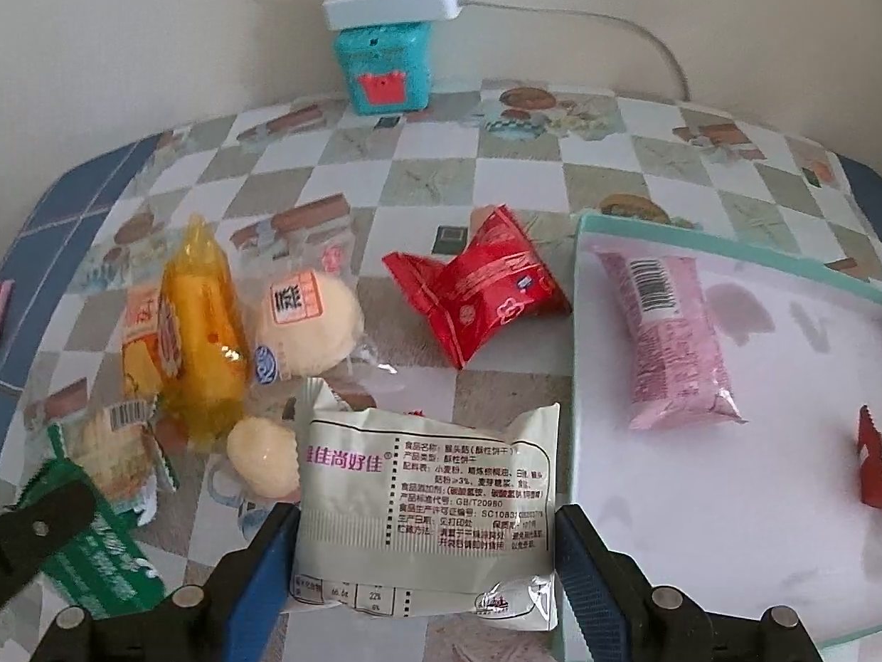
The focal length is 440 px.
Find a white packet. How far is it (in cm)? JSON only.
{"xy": [420, 515], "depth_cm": 10.1}
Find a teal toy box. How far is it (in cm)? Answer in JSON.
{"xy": [385, 62], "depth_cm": 29.5}
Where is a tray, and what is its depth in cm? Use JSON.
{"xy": [752, 515], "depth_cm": 17.3}
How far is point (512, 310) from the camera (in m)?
0.204
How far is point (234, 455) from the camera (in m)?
0.187
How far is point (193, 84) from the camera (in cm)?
37.1
